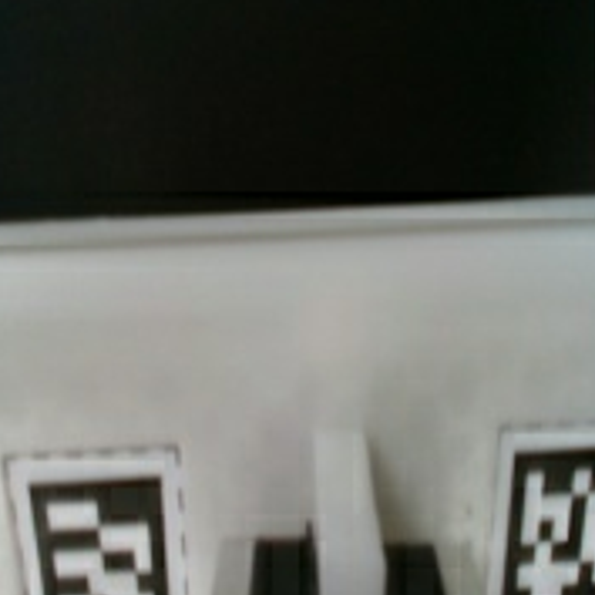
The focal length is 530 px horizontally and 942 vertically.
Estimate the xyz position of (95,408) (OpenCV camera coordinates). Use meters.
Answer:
(-0.040, 0.012, 0.106)

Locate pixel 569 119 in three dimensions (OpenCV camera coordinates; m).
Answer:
(0.063, -0.023, 0.123)

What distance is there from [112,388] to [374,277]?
0.173 feet

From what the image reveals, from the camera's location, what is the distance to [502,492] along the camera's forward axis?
11.1 cm

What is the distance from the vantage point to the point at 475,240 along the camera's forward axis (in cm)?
10.0

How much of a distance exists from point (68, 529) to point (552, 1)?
0.403 feet

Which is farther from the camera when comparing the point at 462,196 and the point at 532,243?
the point at 462,196

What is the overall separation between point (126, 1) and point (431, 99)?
0.069 metres

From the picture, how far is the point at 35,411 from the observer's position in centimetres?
10.6

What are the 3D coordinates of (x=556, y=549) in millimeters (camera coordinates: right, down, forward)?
(56, 31, 114)

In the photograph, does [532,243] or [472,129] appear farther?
[472,129]

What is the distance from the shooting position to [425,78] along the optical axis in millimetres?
120

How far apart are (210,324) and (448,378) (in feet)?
0.157

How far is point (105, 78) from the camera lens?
0.119 metres

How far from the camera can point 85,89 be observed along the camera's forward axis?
11.9 centimetres

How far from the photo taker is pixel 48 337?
0.103 metres

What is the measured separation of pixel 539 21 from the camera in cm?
11.9

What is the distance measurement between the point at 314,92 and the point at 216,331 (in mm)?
39

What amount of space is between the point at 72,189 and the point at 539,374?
0.104 m

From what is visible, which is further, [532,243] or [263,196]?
[263,196]

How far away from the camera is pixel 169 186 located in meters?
0.124
